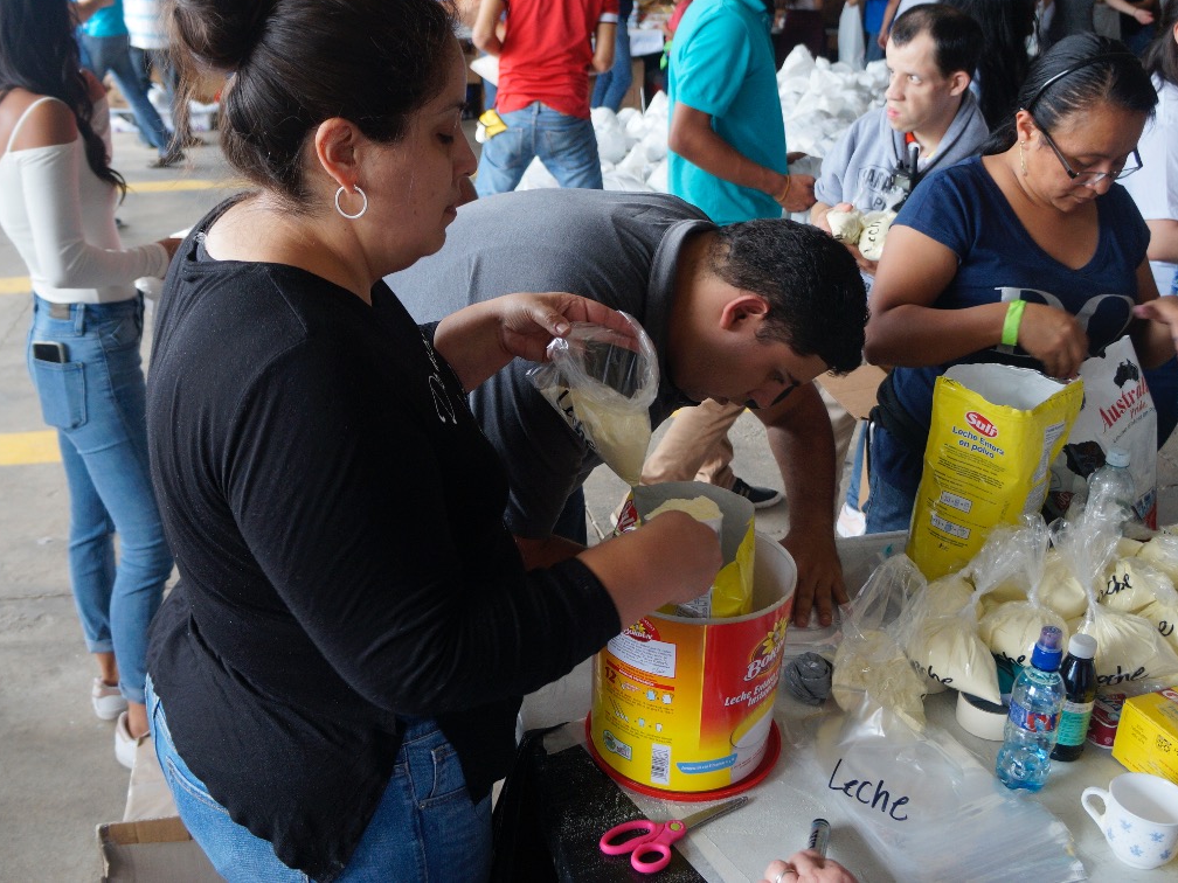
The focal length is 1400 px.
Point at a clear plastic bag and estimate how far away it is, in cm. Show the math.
Position in the image: (937, 807)
Edges: (815, 742), (1081, 878)
Span in pixels = √((1081 - 815)² + (878 - 742)²) = 299 px
Real span ≈ 37.0 cm
Depth = focal length × real span / span in pixels = 1400 × 37.0 / 299 = 173.2 cm
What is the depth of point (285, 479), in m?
1.343
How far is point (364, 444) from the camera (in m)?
1.351
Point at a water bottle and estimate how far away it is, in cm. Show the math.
Position in the image: (1033, 716)
Edges: (1018, 790), (1053, 625)
Span in pixels = √((1053 - 1018)² + (790 - 625)²) = 169 px
Real span ≈ 21.0 cm
Depth = focal length × real span / span in pixels = 1400 × 21.0 / 169 = 174.0 cm
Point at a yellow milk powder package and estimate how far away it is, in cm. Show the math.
Position in the image: (985, 457)
Edges: (922, 574), (1033, 370)
Span in pixels = √((1033 - 922)² + (574 - 370)²) = 232 px
Real span ≈ 34.7 cm
Depth = focal length × real span / span in pixels = 1400 × 34.7 / 232 = 209.4 cm
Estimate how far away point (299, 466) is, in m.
1.340
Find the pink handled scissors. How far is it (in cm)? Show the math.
Position in the image: (659, 835)
Edges: (605, 854), (750, 798)
Span in pixels = √((750 - 605)² + (854 - 798)²) = 155 px
Real span ≈ 18.6 cm
Depth = focal length × real span / span in pixels = 1400 × 18.6 / 155 = 168.0 cm
